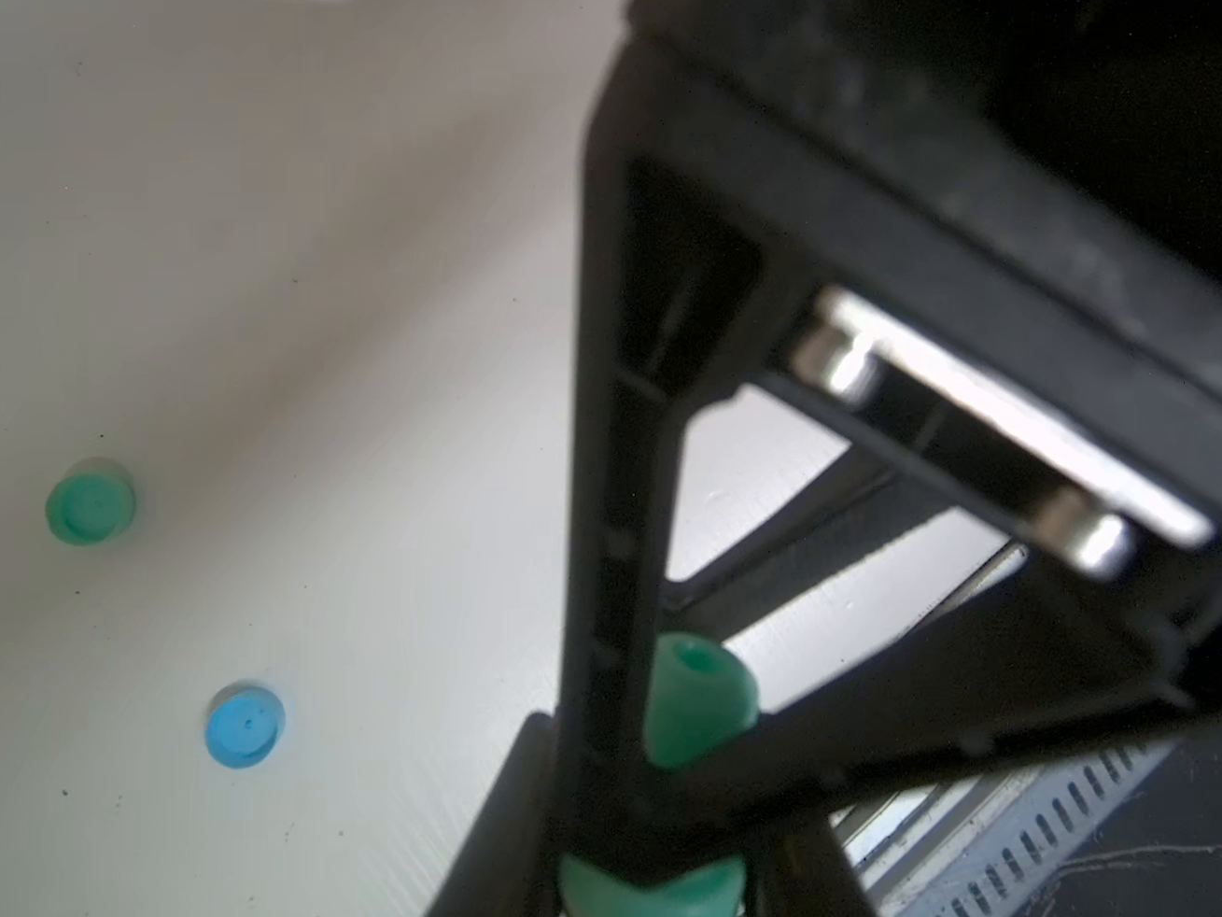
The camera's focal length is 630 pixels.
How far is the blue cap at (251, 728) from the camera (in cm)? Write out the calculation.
Real size ~ 2.7 cm
Opposite edges: (209, 716), (278, 737)
Size in pixels = sqrt((278 - 209)**2 + (737 - 716)**2) = 72 px
Distance from the camera = focal length * real size / size in pixels = 630 * 2.7 / 72 = 23.6 cm
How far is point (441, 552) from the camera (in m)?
0.265
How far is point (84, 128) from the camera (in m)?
0.250
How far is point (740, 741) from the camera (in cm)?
8.0
